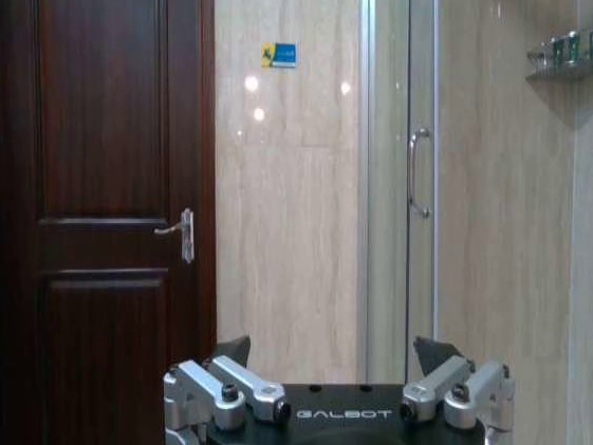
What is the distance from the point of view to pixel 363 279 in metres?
1.214

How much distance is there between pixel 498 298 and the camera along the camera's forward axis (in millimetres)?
1257

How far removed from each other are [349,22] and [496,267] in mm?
883

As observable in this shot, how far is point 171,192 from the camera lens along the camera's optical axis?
4.208ft

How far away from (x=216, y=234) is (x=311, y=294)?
371mm

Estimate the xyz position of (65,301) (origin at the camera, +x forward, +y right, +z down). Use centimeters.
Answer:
(125.9, -83.0, 21.4)

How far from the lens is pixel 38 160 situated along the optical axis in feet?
4.082

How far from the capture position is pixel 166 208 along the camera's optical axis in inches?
50.43

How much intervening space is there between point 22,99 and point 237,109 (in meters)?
0.749

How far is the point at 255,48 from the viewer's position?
3.958 ft

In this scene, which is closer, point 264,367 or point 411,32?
point 411,32

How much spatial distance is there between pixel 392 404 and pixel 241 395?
0.061 meters

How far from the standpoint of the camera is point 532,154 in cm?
126.1

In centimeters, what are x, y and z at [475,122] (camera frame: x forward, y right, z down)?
(124.9, 67.6, -28.4)

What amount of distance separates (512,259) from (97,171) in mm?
1563

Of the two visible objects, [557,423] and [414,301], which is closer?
[414,301]

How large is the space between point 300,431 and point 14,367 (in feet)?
5.043

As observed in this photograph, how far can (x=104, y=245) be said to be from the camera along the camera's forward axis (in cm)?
126.6

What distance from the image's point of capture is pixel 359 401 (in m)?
0.137

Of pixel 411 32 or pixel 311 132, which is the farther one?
pixel 311 132

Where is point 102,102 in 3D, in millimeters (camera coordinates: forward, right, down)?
(1262, -694, -324)
